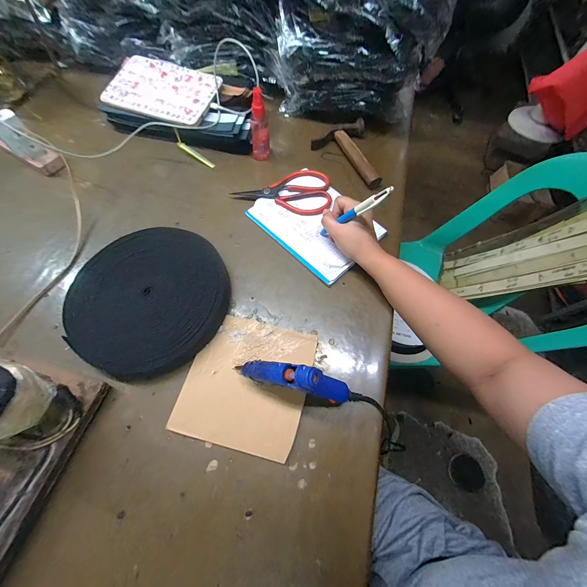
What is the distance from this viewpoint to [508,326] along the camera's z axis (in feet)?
3.902

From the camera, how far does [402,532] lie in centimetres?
36.0

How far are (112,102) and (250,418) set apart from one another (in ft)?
2.102

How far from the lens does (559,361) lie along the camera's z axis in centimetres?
89.2

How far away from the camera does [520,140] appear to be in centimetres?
132.1

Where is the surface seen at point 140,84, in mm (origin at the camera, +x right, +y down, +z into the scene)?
(-311, -423, 512)

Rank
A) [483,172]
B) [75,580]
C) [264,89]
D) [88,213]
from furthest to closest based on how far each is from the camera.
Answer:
[483,172], [264,89], [88,213], [75,580]

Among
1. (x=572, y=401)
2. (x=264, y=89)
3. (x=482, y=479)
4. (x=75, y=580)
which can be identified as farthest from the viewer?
(x=482, y=479)

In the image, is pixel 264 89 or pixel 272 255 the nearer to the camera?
pixel 272 255

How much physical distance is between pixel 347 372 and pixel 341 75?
20.96 inches

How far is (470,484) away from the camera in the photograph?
2.935 ft

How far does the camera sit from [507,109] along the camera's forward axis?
71.97 inches

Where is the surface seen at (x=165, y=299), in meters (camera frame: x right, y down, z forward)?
(-0.182, 0.008, 0.360)

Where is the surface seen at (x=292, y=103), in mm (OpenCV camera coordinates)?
(-2, -421, 561)

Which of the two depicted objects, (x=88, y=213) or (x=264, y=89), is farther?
(x=264, y=89)

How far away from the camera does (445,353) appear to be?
1.065ft

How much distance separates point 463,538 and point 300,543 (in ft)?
0.829

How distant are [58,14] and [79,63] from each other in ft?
0.294

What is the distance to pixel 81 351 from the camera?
33.0cm

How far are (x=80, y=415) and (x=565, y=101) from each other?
1842 mm

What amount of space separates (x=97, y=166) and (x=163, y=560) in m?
0.624

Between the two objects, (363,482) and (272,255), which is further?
(272,255)

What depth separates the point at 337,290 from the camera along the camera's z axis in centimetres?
39.9
